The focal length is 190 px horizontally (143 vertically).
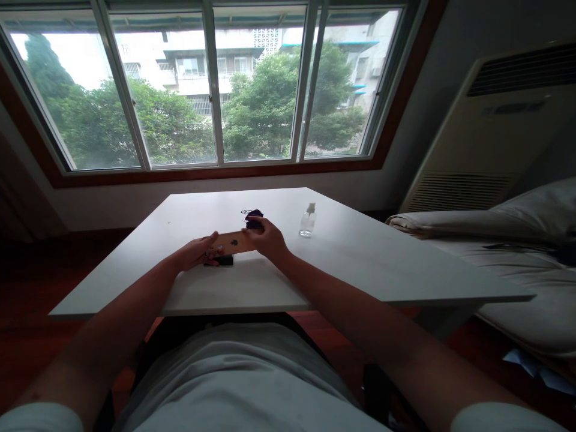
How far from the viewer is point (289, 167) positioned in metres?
2.05

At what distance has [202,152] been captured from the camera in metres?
7.04

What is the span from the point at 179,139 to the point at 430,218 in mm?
8639

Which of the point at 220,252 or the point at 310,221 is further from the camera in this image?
the point at 310,221

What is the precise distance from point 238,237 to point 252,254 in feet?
0.27

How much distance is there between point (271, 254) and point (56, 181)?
2.33m

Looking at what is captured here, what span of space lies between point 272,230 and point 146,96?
25.021 feet

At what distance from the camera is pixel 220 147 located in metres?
1.58

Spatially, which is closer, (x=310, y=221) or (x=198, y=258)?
(x=198, y=258)

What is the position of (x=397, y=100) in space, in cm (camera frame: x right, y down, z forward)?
(89.3, -133.5, 203.1)

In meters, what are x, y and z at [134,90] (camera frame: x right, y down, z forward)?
(-4.361, -4.974, 4.356)

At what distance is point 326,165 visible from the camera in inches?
86.88

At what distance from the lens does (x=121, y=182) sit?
1448 mm

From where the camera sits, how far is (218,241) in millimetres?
450

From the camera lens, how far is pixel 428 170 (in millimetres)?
2164

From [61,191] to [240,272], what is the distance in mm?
2386

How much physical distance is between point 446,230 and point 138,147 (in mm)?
2477

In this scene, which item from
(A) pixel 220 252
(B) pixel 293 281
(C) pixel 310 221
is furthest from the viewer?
(C) pixel 310 221

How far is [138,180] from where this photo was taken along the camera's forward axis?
1493mm

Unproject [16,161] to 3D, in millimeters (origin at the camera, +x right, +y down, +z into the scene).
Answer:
(-2367, -666, 981)

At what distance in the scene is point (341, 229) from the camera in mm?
723

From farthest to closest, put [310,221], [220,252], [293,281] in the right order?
[310,221] > [220,252] > [293,281]
